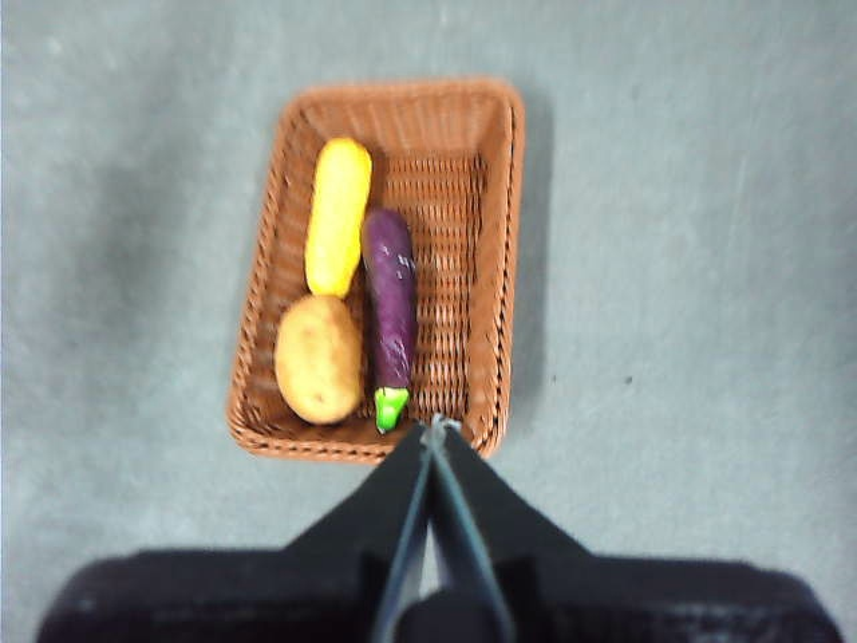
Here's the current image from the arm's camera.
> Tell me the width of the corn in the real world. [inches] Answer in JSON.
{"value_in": 1.6}
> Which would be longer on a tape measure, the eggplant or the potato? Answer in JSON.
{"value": "eggplant"}
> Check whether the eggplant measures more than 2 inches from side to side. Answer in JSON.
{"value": false}
